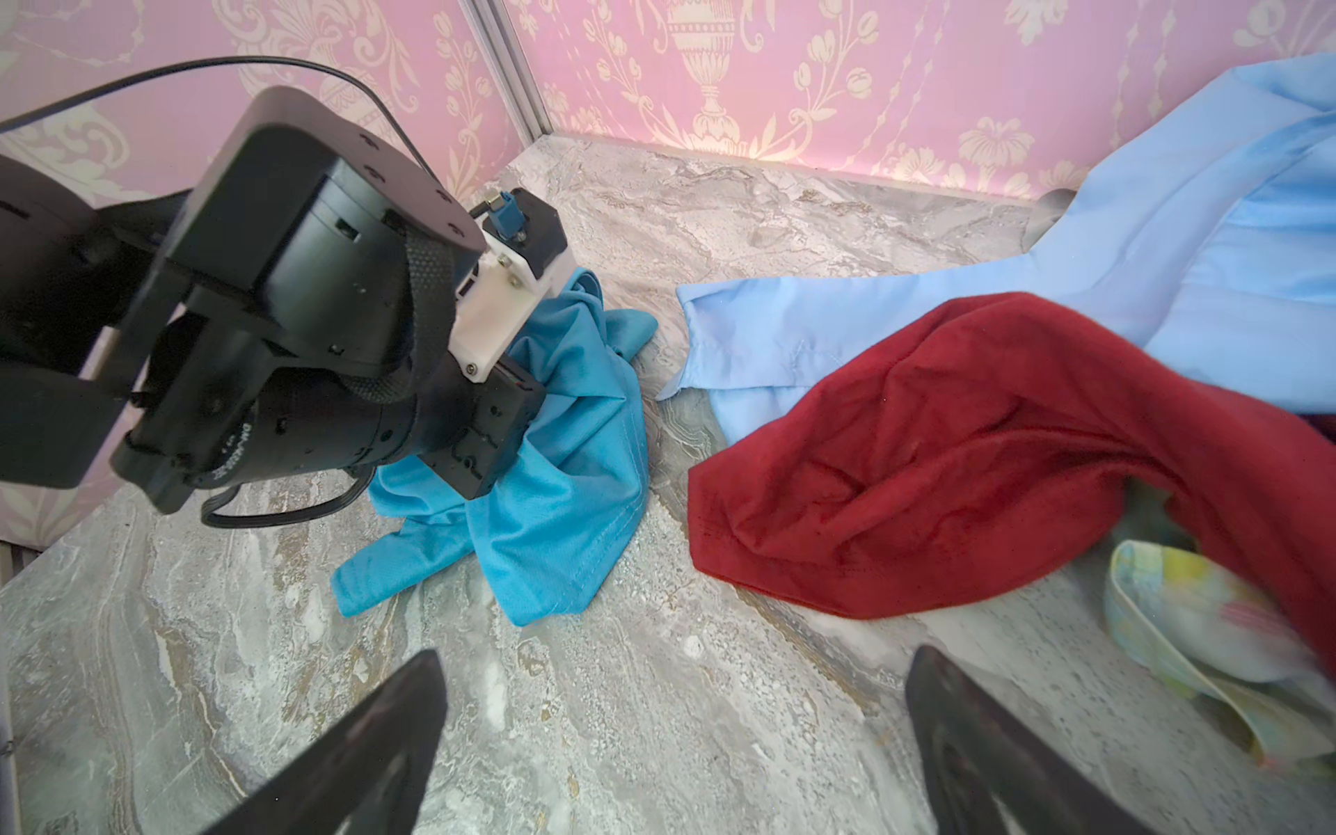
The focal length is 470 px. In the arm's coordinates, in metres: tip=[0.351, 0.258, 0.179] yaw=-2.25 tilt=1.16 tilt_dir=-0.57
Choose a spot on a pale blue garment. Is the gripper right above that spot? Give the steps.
Pale blue garment: pixel (1190, 248)
Going straight down, the gripper lands at: (748, 753)
Gap right in the picture ≈ 0.241 m
Gap up in the picture ≈ 0.175 m
Picture right, in the arm's axes = (cos(yaw), sin(yaw)) = (cos(-2.25), sin(-2.25)) = (-0.628, -0.778)
Picture up, in the arm's axes = (-sin(yaw), cos(yaw)) = (0.778, -0.628)
Move = gap right × picture right + gap up × picture up = 0.241 × (-0.628, -0.778) + 0.175 × (0.778, -0.628) = (-0.015, -0.297) m
Goal = tip + move = (0.351, 0.258) + (-0.015, -0.297) = (0.336, -0.039) m
Length of the move = √((-0.015)² + (-0.297)²) = 0.297 m
Lined up (within 0.02 m)? 0.297 ≥ 0.02, so no
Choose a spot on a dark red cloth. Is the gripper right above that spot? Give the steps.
Dark red cloth: pixel (939, 476)
Going straight down, the gripper lands at: (748, 753)
Gap right in the picture ≈ 0.105 m
Gap up in the picture ≈ 0.093 m
Picture right, in the arm's axes = (cos(yaw), sin(yaw)) = (cos(-2.25), sin(-2.25)) = (-0.628, -0.778)
Picture up, in the arm's axes = (-sin(yaw), cos(yaw)) = (0.778, -0.628)
Move = gap right × picture right + gap up × picture up = 0.105 × (-0.628, -0.778) + 0.093 × (0.778, -0.628) = (0.006, -0.140) m
Goal = tip + move = (0.351, 0.258) + (0.006, -0.140) = (0.357, 0.118) m
Length of the move = √(0.006² + (-0.140)²) = 0.140 m
Lined up (within 0.02 m)? 0.140 ≥ 0.02, so no
